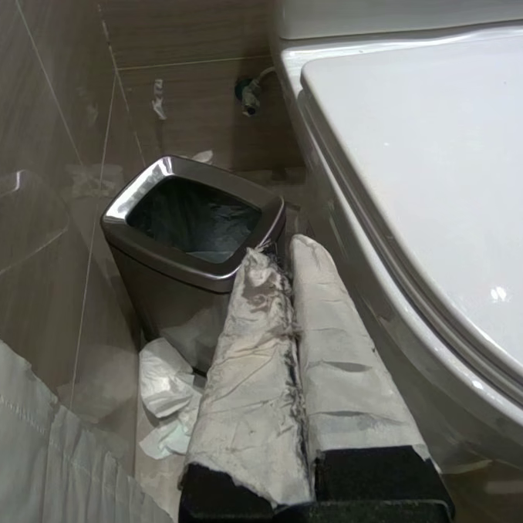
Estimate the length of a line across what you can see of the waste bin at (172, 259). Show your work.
True size ~ 27.7 cm
Edges: (140, 318), (223, 170)
Apparent size = sqrt((223 - 140)**2 + (318 - 170)**2) = 170 px
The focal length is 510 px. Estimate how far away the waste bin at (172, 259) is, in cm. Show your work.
Depth = focal length * true size / apparent size = 510 * 27.7 / 170 = 83.1 cm
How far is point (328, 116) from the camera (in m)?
0.55
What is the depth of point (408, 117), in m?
0.53
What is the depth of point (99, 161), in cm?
80.3
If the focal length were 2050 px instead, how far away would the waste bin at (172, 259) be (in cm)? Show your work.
Depth = focal length * true size / apparent size = 2050 * 27.7 / 170 = 334.0 cm
